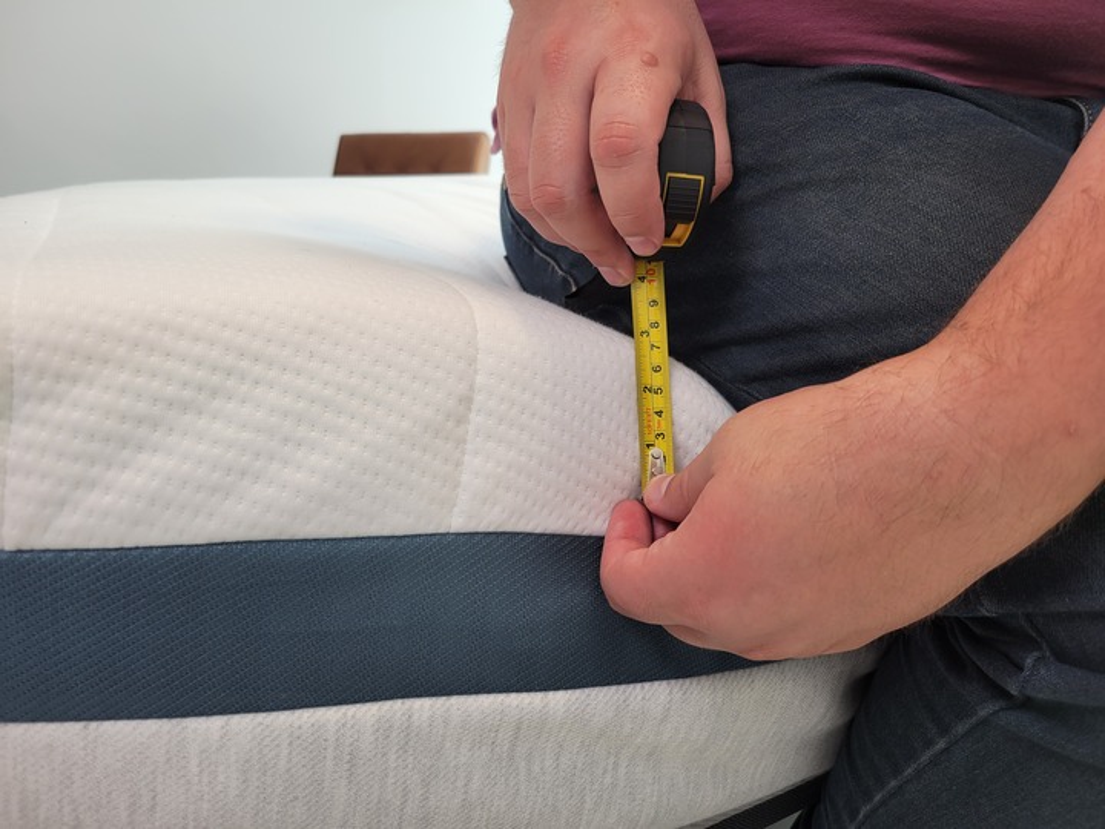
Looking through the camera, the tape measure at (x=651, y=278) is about 20 in away.
